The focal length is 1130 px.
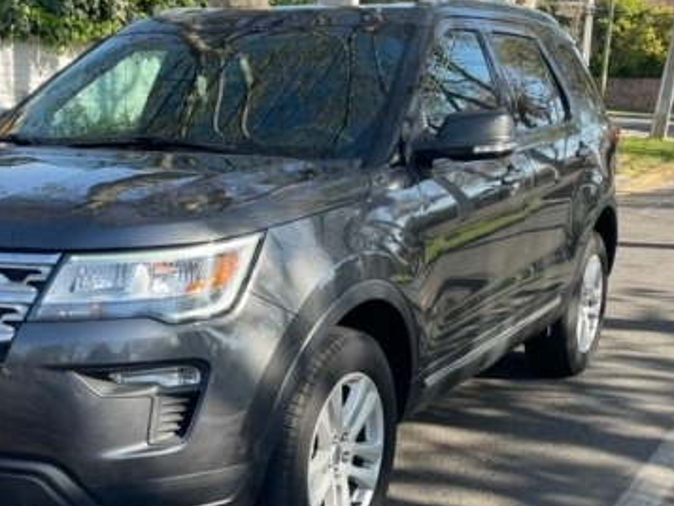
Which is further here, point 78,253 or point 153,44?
point 153,44

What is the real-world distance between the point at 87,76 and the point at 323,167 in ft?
4.98

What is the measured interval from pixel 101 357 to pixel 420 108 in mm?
1830

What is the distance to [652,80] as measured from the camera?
63.4 m

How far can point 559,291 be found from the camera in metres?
5.92

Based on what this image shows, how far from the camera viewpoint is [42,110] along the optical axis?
4.81 metres

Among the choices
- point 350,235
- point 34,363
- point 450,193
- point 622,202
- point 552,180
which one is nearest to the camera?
point 34,363

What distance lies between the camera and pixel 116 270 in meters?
3.06

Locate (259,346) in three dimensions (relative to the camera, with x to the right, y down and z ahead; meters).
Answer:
(-0.22, 0.27, 3.24)

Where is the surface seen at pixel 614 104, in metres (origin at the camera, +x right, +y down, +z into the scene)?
(14.51, -7.71, 63.33)

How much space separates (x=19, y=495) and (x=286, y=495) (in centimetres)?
83

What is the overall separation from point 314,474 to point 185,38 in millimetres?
2105

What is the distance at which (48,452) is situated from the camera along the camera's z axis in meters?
2.98

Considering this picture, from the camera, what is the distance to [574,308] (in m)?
6.25

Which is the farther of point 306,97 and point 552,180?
point 552,180

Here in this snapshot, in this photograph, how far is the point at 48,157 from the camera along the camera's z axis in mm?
4023

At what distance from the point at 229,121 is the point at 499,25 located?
1.70 meters

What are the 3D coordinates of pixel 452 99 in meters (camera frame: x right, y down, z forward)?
(0.45, -0.61, 4.72)

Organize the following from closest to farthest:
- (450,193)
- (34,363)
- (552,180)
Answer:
(34,363) → (450,193) → (552,180)

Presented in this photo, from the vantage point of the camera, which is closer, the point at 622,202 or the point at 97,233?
the point at 97,233

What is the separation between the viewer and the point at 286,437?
11.1ft

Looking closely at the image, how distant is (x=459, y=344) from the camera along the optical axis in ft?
15.2

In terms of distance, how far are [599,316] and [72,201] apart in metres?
4.26
